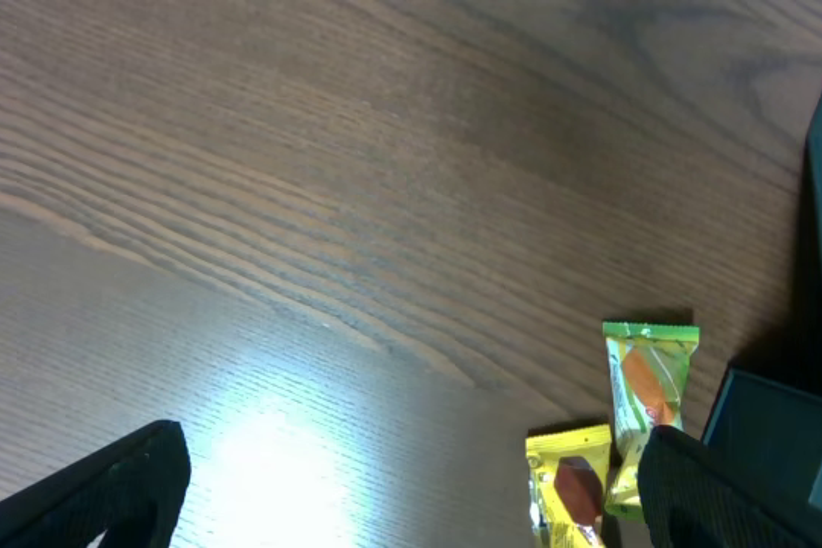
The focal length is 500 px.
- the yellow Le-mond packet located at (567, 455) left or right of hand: right
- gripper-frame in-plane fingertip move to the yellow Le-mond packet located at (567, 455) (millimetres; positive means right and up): 99, -167
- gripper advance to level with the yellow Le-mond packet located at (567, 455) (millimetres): 158
